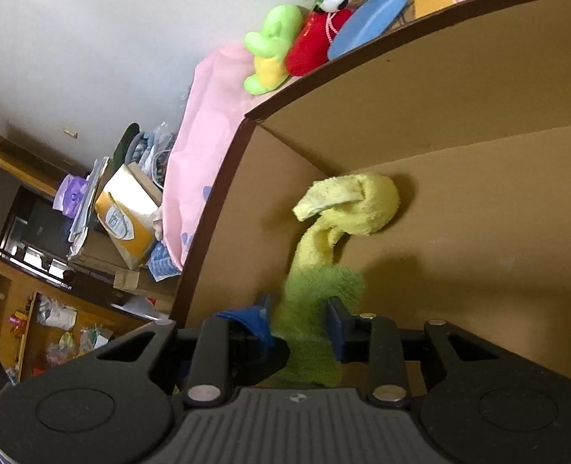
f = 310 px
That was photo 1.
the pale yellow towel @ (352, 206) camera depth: 212 mm
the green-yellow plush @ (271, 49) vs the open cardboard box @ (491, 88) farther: the green-yellow plush
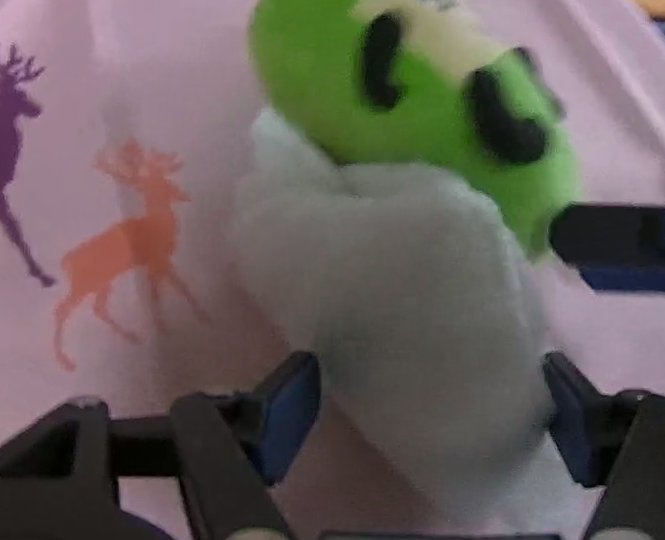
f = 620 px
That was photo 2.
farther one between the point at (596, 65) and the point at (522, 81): the point at (596, 65)
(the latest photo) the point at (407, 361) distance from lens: 136 mm
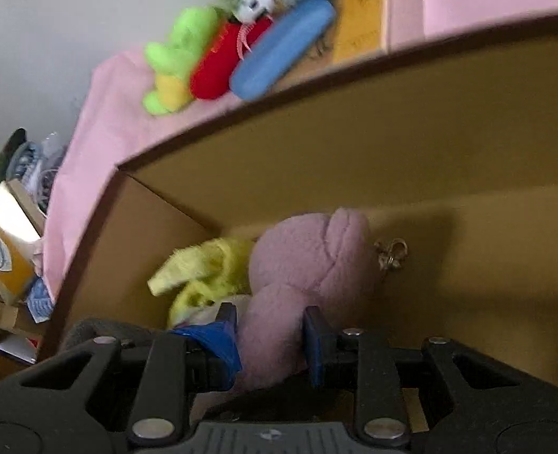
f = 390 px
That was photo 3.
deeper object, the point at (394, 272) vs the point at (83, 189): the point at (83, 189)
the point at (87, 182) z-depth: 621 mm
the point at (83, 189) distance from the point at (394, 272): 573 mm
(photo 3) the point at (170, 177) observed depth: 285 mm
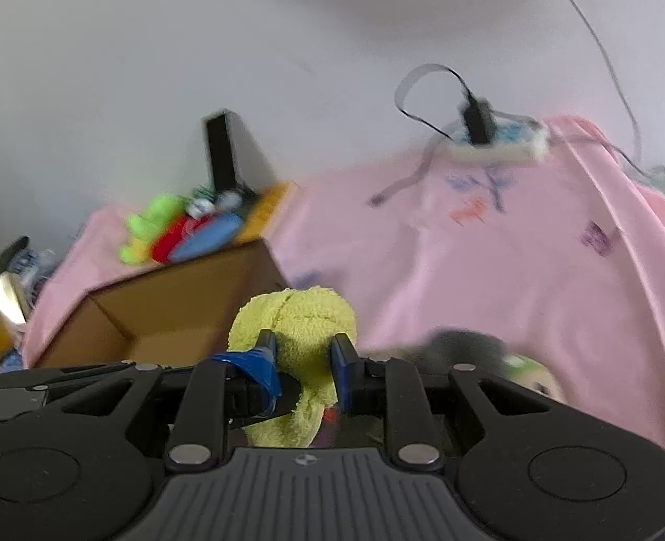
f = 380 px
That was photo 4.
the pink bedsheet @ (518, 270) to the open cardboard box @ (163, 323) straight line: 452 mm
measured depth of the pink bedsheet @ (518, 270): 376 mm
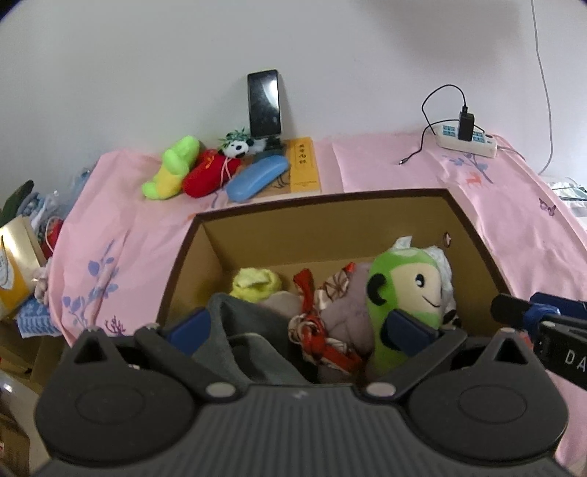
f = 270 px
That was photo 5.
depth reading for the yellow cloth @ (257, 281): 290 mm
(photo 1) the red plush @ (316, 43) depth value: 422 mm
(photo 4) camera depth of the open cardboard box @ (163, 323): 503 mm
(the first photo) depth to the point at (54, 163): 1753 mm
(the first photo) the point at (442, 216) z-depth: 199 mm
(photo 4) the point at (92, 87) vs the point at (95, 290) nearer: the point at (95, 290)
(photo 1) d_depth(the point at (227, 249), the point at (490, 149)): 53 mm
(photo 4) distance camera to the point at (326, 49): 604 mm
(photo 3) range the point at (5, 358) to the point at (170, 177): 2358 mm
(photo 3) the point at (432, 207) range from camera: 227 mm
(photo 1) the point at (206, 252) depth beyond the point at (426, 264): 32 mm
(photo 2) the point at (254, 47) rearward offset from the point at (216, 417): 99 mm
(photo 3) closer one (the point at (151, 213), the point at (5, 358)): the point at (151, 213)
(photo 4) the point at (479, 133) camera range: 543 mm
